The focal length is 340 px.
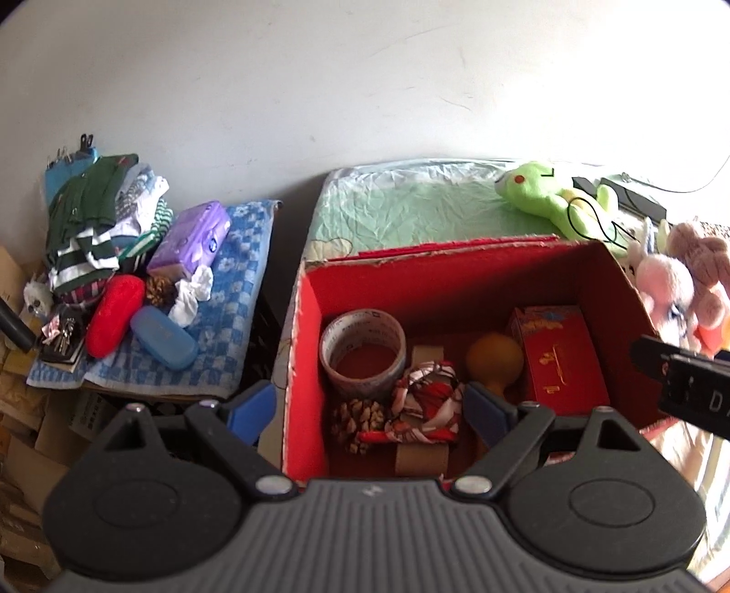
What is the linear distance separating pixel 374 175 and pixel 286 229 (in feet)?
0.914

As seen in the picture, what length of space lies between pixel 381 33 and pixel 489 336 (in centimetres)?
52.8

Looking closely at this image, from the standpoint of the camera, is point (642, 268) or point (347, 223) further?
point (347, 223)

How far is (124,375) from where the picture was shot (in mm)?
402

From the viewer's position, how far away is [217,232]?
0.543 metres

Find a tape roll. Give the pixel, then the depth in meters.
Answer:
(362,351), 0.376 meters

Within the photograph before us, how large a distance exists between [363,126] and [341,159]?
8.8 cm

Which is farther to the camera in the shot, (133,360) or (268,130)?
(268,130)

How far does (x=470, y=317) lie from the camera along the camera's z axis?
1.174ft

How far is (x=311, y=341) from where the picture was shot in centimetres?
28.8

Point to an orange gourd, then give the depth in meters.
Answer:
[494,360], 0.299 meters

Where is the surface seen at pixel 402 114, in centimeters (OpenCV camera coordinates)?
(5.1, -35.9, 57.5)

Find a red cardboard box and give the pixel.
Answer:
[310, 337]

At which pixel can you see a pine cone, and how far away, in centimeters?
(358, 421), 28.3 centimeters

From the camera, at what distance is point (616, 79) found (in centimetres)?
44.8

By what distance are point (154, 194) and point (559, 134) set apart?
2.746 ft

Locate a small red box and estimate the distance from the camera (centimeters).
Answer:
(566, 360), 29.3 centimeters

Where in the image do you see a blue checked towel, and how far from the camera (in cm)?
[237,273], 50.9 cm

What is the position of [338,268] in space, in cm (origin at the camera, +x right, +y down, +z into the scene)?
(-3.3, -2.9, 29.3)

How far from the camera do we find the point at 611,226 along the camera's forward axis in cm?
44.8

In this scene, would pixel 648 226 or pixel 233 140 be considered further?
pixel 233 140

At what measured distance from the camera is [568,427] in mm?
84

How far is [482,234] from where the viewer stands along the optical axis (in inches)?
19.34
